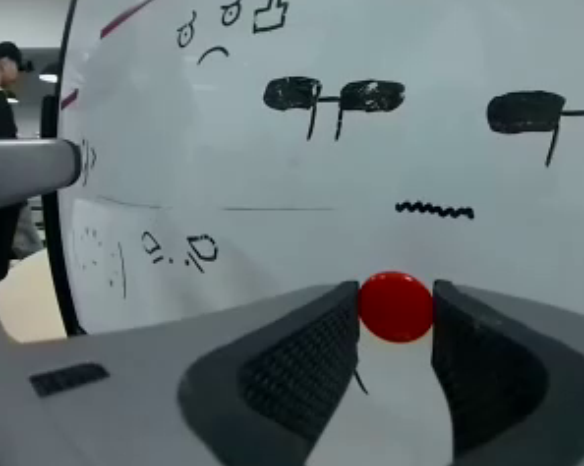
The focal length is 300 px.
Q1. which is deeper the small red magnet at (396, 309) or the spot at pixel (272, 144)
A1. The spot at pixel (272, 144).

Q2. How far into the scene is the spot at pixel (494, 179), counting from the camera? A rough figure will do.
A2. Around 103 mm.

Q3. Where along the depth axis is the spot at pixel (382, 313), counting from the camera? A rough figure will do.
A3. Around 114 mm.

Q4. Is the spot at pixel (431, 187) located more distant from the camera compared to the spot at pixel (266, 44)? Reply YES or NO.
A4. NO.

